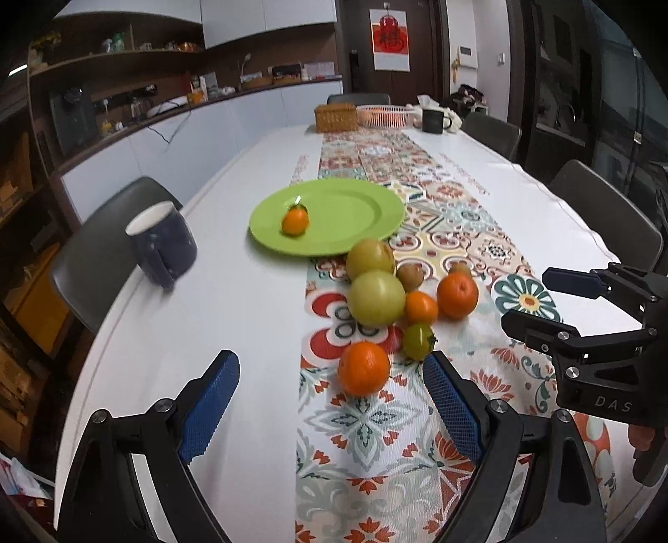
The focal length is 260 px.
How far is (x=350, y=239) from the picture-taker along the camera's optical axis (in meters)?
0.313

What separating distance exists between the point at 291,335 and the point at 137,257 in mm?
236

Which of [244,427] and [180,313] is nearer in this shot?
[244,427]

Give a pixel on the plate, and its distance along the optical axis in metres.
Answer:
(355,217), 0.361 metres

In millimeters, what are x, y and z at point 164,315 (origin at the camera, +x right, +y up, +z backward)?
(-201, -38, -262)

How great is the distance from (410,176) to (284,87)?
1.714m

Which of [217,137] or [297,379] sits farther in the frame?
[217,137]

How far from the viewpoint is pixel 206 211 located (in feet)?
1.478

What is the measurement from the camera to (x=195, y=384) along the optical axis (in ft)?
0.267

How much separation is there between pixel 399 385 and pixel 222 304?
20.0cm

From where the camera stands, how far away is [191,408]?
0.223ft

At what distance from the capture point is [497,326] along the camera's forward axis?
213 millimetres

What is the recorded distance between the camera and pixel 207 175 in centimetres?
137.0

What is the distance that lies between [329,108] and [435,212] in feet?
2.417

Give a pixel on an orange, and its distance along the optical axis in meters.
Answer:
(363, 368), 0.166 meters

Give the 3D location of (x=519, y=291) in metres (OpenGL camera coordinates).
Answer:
(0.218, -0.009, -0.240)

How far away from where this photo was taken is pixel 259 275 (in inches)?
11.70

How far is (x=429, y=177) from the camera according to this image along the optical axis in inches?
18.67

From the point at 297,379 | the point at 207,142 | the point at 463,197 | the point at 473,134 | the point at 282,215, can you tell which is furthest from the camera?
the point at 207,142
